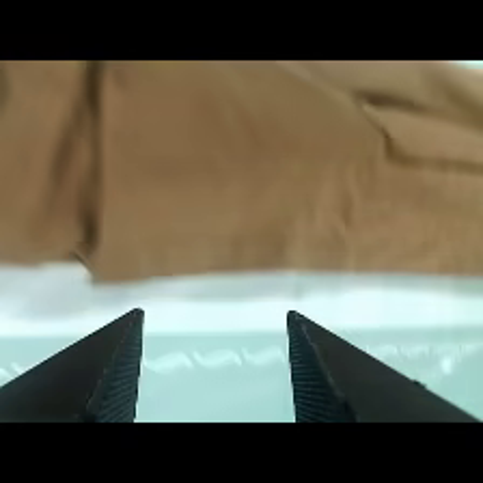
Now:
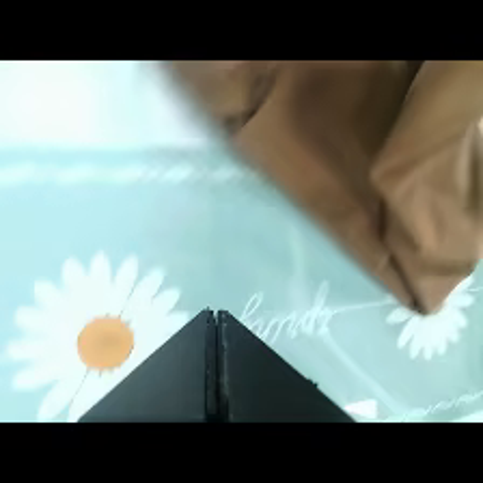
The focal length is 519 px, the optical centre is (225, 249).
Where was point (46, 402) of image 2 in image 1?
out of view
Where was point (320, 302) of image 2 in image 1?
out of view
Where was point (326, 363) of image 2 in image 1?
out of view
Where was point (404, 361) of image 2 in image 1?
out of view
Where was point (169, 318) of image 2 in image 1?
out of view
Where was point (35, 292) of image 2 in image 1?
out of view
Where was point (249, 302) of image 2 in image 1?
out of view
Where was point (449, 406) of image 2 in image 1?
out of view
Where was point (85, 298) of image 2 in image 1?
out of view
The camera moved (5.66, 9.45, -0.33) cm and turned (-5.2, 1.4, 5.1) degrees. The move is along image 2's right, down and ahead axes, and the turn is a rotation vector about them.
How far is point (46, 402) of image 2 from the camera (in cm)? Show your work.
In image 1: out of view, so can't triangulate
Depth ≈ 32.1 cm
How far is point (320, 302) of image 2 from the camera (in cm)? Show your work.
In image 1: out of view, so can't triangulate
Depth ≈ 42.3 cm
